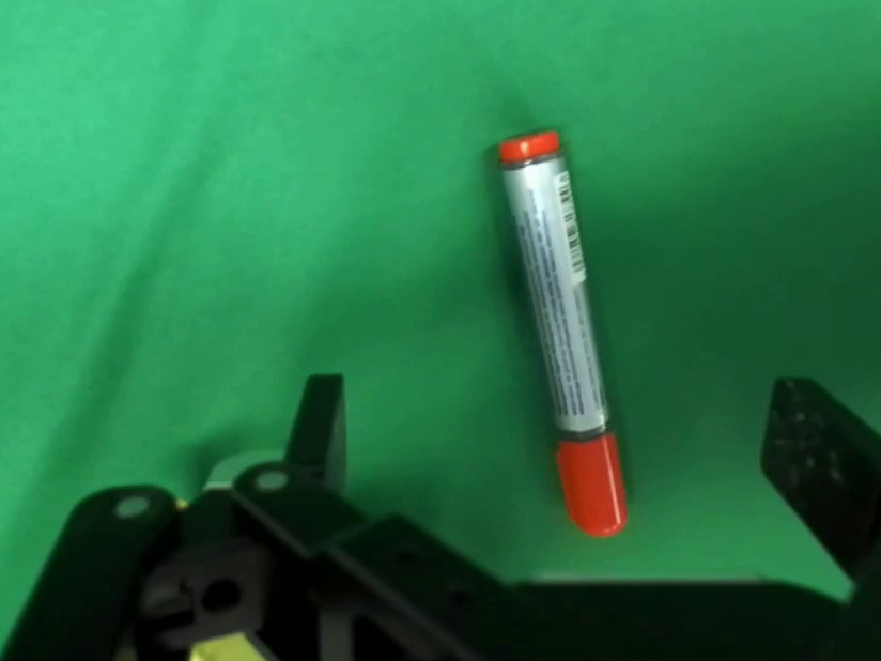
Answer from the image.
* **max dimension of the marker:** 0.13 m
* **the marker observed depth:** 0.22 m
